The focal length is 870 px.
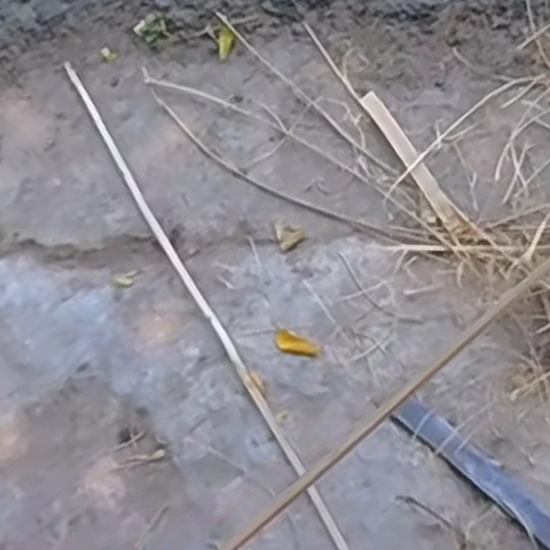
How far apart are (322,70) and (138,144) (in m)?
0.296

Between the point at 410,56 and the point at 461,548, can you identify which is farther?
the point at 410,56

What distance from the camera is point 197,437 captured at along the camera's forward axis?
108.5 cm

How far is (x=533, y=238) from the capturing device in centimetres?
108.8

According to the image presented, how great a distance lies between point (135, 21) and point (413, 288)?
652 mm

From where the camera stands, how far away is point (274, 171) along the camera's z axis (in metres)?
1.253

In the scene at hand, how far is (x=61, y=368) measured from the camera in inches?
46.58

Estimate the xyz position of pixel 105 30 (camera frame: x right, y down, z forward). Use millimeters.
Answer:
(-269, -395, 1416)

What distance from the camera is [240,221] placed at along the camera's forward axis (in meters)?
1.237

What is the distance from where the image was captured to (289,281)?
1.164 m

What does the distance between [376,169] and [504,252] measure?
0.740 feet

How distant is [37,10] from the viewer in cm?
144.5

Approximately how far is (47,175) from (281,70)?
0.377 meters

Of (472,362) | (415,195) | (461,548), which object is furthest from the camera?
(415,195)

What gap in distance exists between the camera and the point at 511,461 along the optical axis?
3.185 feet

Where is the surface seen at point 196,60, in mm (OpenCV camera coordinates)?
(-122, -336, 1359)

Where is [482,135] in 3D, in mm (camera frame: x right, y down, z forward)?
(295, -198, 1198)

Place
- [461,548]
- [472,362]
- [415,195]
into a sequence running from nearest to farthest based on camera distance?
1. [461,548]
2. [472,362]
3. [415,195]

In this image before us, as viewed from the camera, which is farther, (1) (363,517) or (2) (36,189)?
(2) (36,189)

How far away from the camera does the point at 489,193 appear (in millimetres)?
1144

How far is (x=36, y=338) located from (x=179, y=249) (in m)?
0.213

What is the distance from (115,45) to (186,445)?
0.669 metres

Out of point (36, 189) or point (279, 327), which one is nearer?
point (279, 327)
